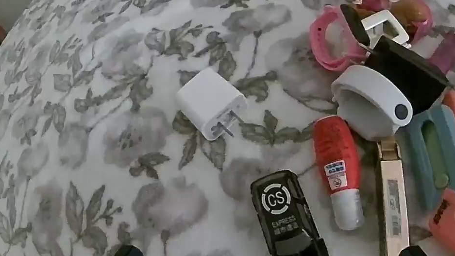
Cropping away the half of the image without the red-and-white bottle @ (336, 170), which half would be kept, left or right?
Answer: right
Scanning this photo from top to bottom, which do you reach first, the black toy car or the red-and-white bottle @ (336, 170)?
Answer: the red-and-white bottle
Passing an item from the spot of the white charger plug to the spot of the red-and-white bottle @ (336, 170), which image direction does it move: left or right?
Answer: right
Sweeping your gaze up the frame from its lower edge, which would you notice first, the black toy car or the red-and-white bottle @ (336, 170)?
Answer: the black toy car
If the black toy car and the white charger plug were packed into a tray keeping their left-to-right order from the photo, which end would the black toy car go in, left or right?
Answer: right
